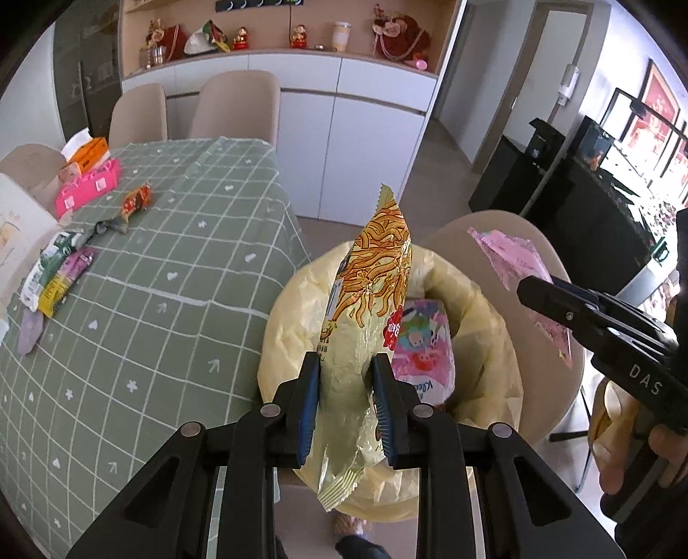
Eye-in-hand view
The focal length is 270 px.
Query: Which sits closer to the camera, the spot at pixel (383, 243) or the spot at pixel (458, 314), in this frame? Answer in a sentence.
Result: Between the spot at pixel (383, 243) and the spot at pixel (458, 314), the one more in the foreground is the spot at pixel (383, 243).
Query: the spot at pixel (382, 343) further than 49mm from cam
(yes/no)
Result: Yes
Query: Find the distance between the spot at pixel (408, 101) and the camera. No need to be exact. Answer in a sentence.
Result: The range from the camera to the spot at pixel (408, 101) is 915mm.
